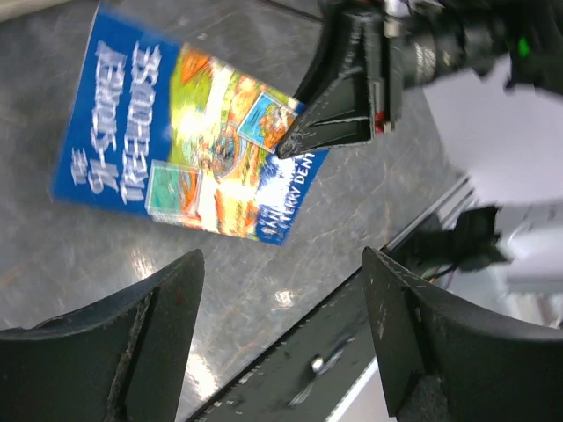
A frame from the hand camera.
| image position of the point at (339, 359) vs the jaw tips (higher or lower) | lower |
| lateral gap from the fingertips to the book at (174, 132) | left 3 in |
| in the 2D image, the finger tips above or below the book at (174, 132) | below |
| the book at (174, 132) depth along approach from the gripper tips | 5 in |
